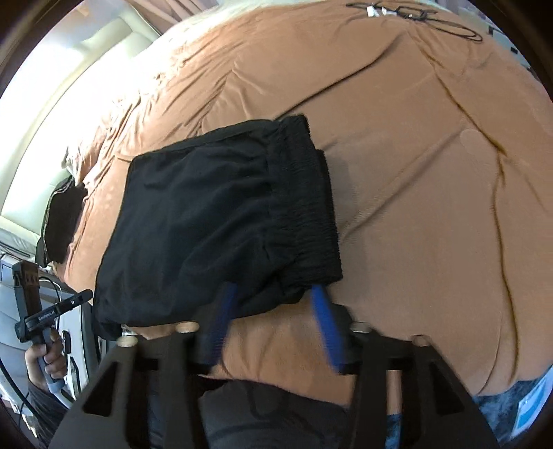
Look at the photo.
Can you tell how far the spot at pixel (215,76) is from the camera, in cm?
37.0
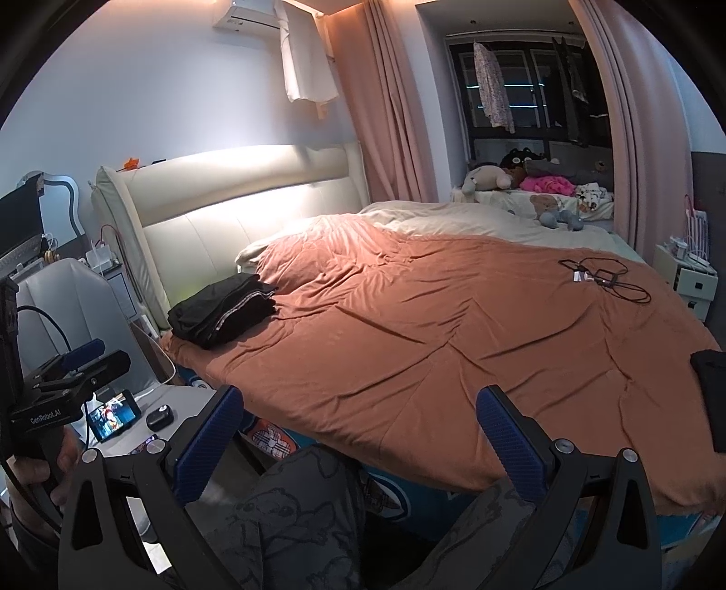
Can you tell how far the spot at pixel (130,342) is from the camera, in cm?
58.7
